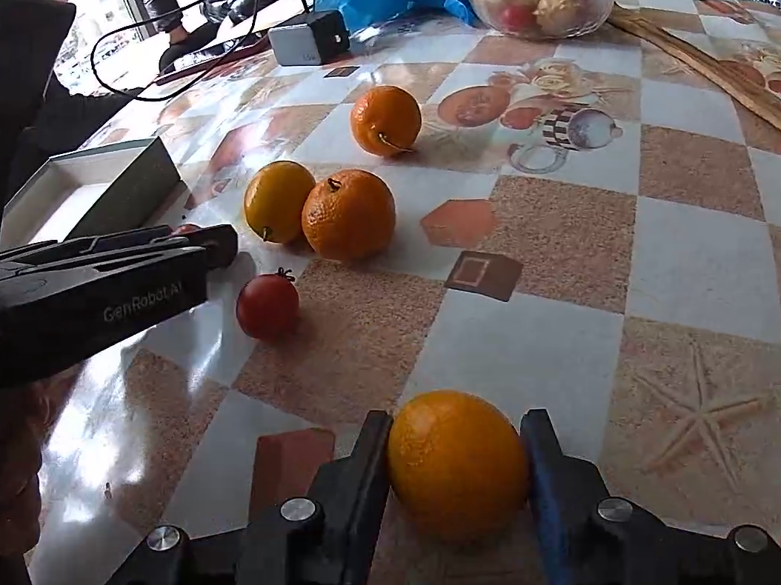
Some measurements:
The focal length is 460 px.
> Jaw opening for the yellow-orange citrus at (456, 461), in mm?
31 mm
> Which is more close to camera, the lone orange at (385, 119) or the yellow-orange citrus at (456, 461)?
the yellow-orange citrus
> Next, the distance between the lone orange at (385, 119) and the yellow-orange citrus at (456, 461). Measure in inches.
6.6 in
